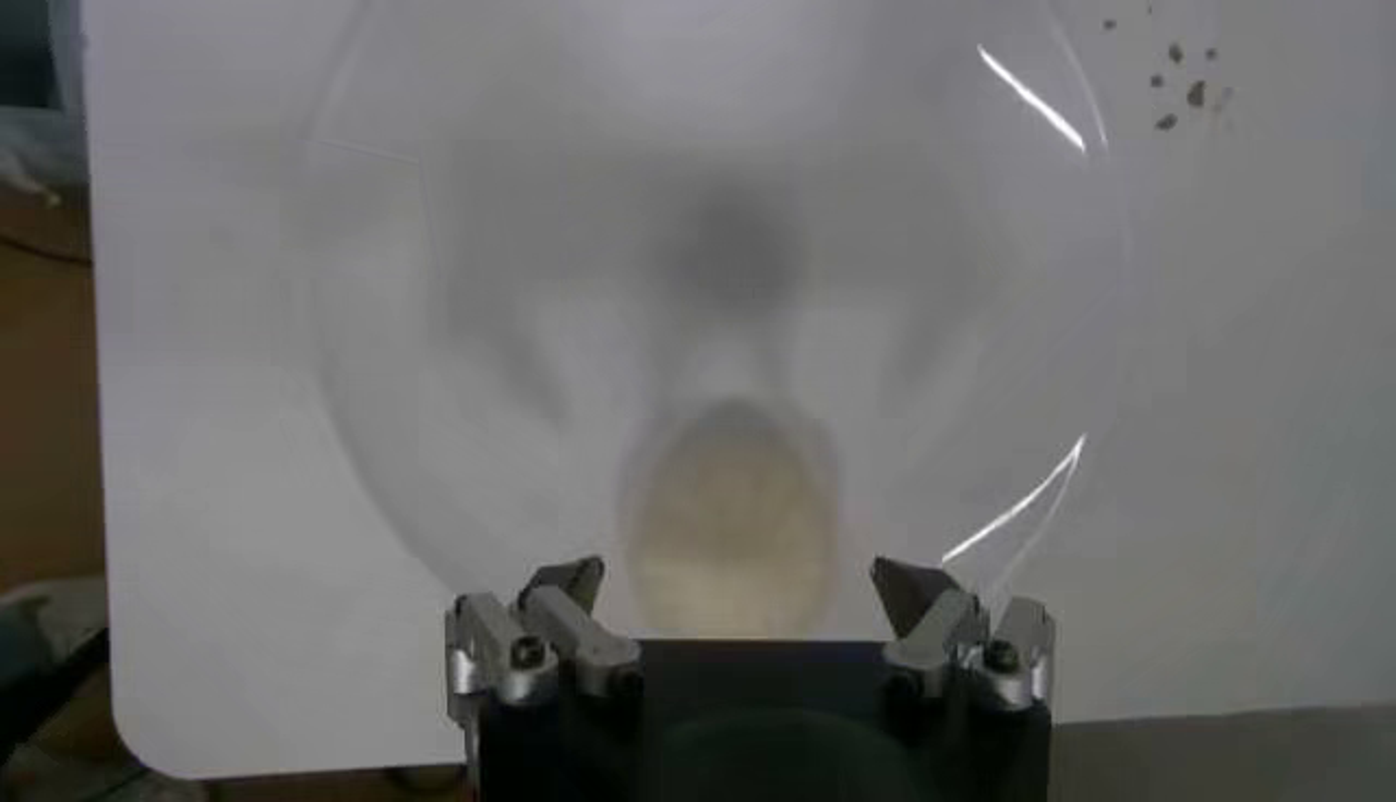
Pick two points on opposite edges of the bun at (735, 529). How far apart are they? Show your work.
Physical size ≈ 8.6 cm
Opposite edges: (635, 517), (834, 541)
Apparent size = √((834 - 635)² + (541 - 517)²) = 200 px
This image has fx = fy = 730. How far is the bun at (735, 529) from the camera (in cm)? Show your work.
Depth = focal length · physical size / apparent size = 730 · 8.6 / 200 = 31.4 cm
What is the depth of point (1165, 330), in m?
0.329
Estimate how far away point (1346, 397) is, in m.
0.346
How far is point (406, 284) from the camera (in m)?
0.271
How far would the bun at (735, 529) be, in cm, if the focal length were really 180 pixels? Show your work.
Depth = focal length · physical size / apparent size = 180 · 8.6 / 200 = 7.7 cm
